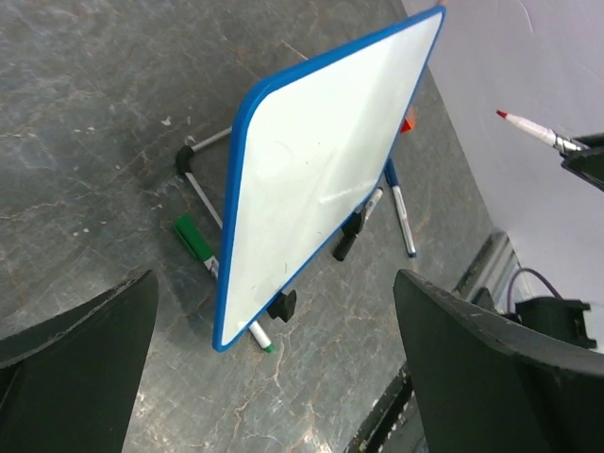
Input: Is the point at column 32, row 400 further away from the camera than the marker at column 531, row 127?
Output: no
Input: What distance separates the point at column 103, row 332 from the camera? A rough figure will do.
Output: 4 in
Input: At what distance from the camera does the whiteboard at column 318, row 170 appear? A rough figure will do.
Output: 12 in
Input: I want the one farther from the camera, the point at column 276, row 89 or the point at column 298, row 296.
Output: the point at column 298, row 296
Input: distance from camera to the point at column 203, row 135? A rough figure will do.
Output: 14 in
Input: does the point at column 543, row 352 exceed 2 in in distance from the camera
Output: yes
